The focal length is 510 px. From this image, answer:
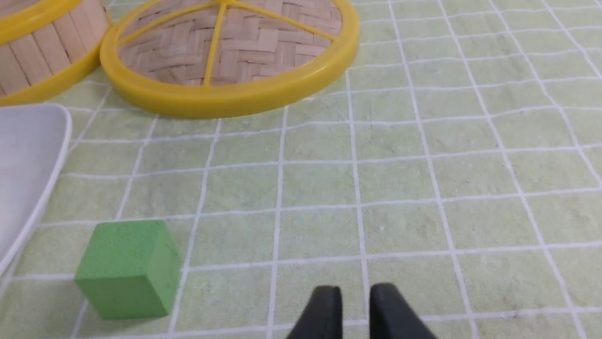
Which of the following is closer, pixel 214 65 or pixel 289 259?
pixel 289 259

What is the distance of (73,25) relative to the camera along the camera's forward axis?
1.404 ft

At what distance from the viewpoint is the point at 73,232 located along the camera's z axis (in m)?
0.308

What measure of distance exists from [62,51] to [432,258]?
334mm

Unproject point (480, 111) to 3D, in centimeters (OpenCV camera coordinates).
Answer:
(12.8, -4.1, 35.9)

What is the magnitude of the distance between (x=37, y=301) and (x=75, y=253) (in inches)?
1.29

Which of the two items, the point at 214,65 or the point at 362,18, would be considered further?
the point at 362,18

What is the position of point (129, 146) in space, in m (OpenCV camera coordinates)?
(-0.120, -0.016, 0.368)

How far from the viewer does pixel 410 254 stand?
0.268 m

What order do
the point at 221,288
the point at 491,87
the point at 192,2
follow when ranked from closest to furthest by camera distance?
the point at 221,288 < the point at 491,87 < the point at 192,2

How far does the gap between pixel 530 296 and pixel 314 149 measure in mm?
165

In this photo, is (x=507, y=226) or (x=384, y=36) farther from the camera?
(x=384, y=36)

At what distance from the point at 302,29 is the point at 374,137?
0.131 m

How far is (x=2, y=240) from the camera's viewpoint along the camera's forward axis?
0.301 metres

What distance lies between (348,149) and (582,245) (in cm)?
15.2

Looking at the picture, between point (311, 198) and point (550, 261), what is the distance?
13.8 cm

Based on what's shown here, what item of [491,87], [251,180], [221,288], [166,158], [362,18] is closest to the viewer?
[221,288]

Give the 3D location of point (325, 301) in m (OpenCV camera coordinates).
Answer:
(0.005, 0.027, 0.103)

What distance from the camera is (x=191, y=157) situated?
0.352 metres

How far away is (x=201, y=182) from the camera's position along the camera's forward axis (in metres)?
0.330

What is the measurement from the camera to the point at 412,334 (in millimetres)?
88

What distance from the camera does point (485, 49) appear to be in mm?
424

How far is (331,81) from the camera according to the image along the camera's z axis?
0.406 m
